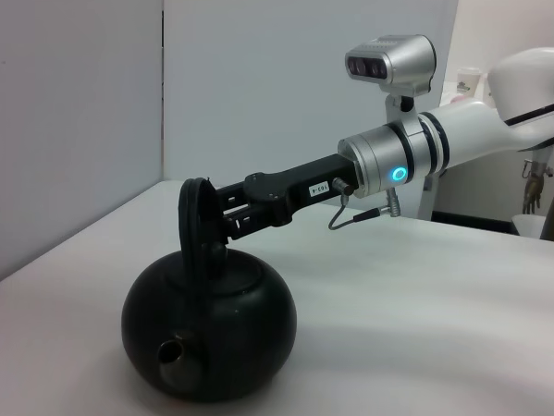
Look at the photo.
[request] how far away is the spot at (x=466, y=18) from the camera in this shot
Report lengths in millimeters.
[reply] 2225 millimeters.
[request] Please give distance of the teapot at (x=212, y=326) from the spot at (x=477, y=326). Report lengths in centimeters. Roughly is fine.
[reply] 29 centimeters.
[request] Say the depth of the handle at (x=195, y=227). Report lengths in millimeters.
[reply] 377 millimeters.
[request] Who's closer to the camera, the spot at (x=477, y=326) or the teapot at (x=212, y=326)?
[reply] The teapot at (x=212, y=326).
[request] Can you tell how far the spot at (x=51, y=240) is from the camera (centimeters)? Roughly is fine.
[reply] 64 centimeters.
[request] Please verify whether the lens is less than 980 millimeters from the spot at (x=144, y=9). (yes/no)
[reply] Yes.
